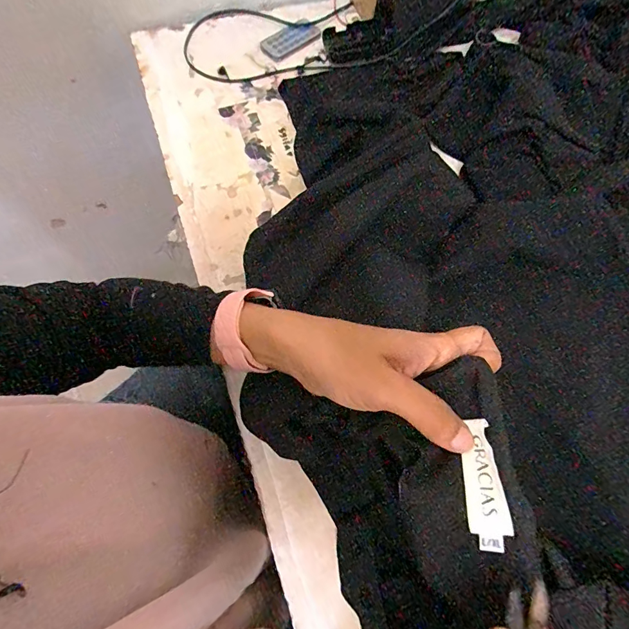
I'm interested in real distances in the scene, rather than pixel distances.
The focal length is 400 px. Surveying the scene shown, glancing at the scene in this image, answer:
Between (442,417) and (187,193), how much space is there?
1.238 ft

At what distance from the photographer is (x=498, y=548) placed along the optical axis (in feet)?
0.62

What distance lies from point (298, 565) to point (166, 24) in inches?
25.86

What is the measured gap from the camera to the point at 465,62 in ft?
1.63

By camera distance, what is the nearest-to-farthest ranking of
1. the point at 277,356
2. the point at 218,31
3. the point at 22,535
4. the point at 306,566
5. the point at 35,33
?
the point at 22,535 < the point at 277,356 < the point at 306,566 < the point at 35,33 < the point at 218,31

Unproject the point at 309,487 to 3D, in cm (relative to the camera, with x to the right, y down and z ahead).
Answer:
(-0.5, 15.5, 35.7)

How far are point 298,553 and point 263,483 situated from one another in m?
0.06

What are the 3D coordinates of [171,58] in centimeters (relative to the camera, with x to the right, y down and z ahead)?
(-18.3, -32.6, 50.6)

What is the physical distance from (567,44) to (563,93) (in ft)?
0.27

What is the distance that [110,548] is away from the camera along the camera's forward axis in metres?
0.18

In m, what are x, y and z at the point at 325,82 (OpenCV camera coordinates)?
(0.014, -0.291, 0.497)

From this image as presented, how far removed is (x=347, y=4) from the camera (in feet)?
1.82

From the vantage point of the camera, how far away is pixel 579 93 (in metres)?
0.45

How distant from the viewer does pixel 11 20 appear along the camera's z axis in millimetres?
424

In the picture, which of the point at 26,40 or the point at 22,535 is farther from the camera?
the point at 26,40

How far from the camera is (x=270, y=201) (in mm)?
452

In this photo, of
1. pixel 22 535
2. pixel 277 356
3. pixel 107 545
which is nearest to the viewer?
pixel 22 535

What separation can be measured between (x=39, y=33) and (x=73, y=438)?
20.84 inches

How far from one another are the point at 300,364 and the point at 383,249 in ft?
0.72

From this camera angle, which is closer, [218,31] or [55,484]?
[55,484]

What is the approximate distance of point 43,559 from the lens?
15.6 cm

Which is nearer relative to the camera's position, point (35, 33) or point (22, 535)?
point (22, 535)

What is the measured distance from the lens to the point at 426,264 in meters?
0.42
